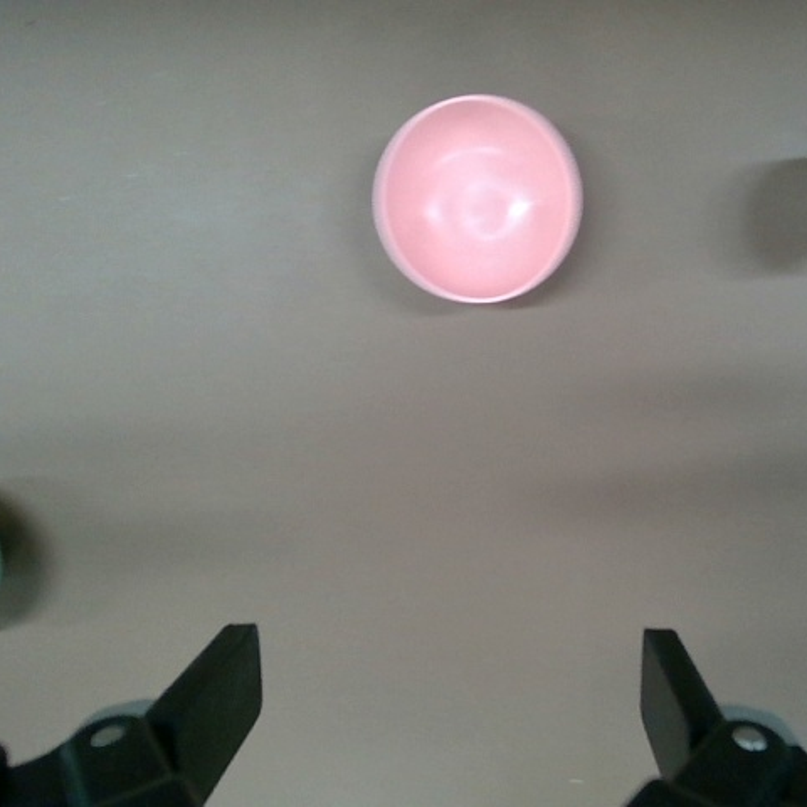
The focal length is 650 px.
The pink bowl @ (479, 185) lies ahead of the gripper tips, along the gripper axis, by 33.7 cm.
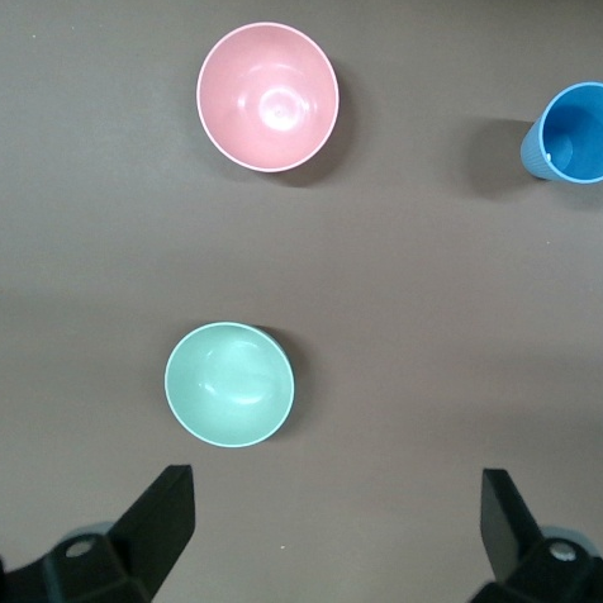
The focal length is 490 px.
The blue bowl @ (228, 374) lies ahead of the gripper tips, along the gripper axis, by 38.5 cm.
